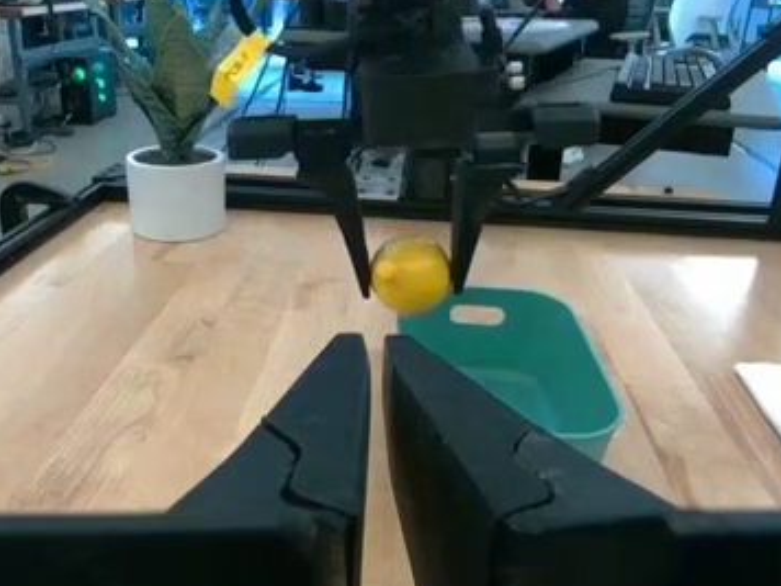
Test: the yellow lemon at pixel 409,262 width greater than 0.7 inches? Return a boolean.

True

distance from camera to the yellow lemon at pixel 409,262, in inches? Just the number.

14.3

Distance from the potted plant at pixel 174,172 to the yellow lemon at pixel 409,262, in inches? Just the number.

13.8

